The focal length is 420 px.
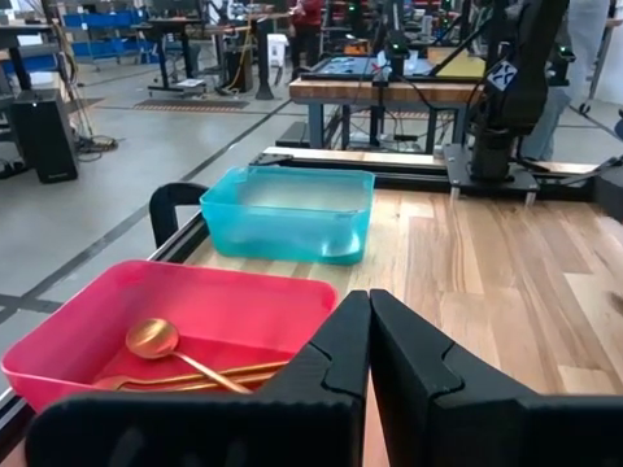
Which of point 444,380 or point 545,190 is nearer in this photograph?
point 444,380

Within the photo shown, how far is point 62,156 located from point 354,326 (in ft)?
11.717

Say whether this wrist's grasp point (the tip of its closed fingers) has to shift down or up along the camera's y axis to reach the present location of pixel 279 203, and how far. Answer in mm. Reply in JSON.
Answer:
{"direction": "up", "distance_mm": 60}

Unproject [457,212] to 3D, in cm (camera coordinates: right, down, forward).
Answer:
(20.1, -2.9, 56.9)

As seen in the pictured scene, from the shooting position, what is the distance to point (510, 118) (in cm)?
54.6

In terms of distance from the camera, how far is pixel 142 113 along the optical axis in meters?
4.878

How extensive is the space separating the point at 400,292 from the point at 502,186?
28.9 centimetres

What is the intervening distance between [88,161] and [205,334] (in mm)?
3625

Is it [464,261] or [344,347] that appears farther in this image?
[464,261]

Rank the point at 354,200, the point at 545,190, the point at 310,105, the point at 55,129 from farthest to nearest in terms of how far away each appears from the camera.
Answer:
the point at 55,129 → the point at 310,105 → the point at 545,190 → the point at 354,200

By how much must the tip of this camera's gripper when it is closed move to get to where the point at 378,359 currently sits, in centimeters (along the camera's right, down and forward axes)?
(-0.2, 0.6, -2.3)

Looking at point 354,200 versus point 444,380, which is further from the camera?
point 354,200

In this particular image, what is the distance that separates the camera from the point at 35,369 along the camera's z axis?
0.273 metres

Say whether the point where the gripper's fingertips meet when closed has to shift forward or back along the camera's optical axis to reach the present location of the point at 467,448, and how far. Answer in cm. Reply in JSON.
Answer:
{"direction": "back", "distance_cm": 6.1}

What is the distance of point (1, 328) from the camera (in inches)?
66.07

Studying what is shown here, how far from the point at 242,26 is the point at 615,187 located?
217.30 inches

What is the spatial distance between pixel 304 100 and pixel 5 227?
1974 mm

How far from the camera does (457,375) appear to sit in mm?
61

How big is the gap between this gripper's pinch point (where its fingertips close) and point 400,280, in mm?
331

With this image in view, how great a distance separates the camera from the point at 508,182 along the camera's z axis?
60.2 centimetres

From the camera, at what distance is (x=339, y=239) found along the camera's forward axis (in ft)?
1.456

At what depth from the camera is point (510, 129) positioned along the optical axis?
0.565 metres

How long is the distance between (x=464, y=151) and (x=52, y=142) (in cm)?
318.7

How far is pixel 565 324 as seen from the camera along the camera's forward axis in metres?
0.359

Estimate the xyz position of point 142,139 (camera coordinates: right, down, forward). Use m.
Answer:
(-1.579, -0.881, 4.018)

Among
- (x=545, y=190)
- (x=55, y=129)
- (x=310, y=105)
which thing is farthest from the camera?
(x=55, y=129)

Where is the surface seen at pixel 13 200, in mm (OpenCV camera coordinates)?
(-1938, -215, 2825)
